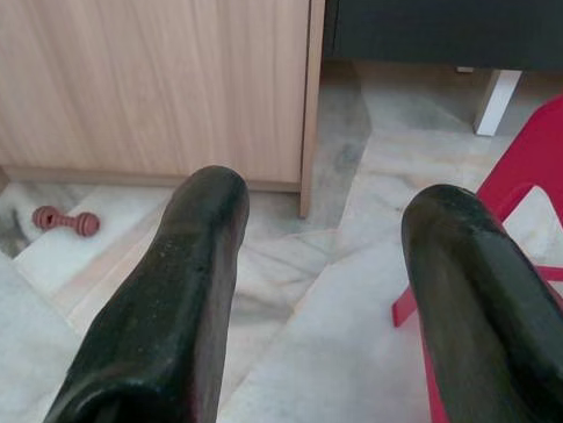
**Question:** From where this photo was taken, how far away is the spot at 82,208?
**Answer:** 82.0 cm

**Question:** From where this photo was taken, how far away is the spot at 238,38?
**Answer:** 56.3 cm

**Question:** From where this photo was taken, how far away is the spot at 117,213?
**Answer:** 81.3 cm

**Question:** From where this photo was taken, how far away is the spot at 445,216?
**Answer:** 8.8 cm

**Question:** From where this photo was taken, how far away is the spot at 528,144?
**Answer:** 38.1 cm

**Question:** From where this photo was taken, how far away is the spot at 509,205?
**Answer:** 41.4 cm

